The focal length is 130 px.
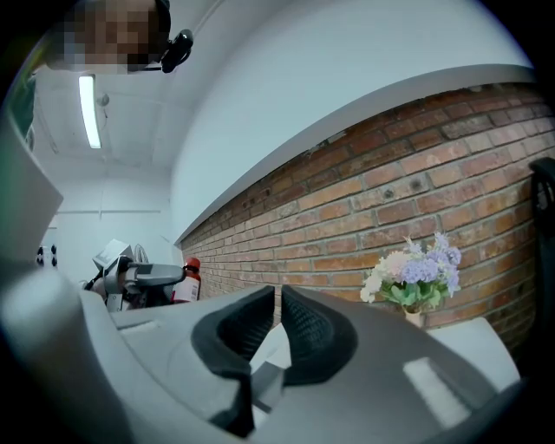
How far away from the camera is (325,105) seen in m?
0.273

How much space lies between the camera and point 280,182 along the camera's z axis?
1.865 ft

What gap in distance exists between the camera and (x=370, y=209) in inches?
13.54

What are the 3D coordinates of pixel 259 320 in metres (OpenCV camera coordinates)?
(-0.014, 0.075, 0.084)

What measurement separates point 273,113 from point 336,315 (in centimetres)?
55.5

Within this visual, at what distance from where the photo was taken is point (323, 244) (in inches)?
17.50

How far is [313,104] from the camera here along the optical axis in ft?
0.966

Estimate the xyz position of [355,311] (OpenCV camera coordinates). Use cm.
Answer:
(4.6, 5.3, 6.1)

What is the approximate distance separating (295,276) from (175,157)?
10.060 feet

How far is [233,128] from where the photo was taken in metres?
0.568

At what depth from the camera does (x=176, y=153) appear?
2.039 metres

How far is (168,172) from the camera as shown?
2.406 m

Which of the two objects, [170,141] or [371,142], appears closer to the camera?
[371,142]

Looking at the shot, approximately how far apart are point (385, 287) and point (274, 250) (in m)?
0.450

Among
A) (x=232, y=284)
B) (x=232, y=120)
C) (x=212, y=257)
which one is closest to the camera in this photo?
(x=232, y=120)

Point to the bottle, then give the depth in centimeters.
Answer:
(190, 279), 18.0 centimeters

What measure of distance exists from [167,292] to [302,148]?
20.52 inches

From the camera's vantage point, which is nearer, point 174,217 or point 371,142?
point 371,142
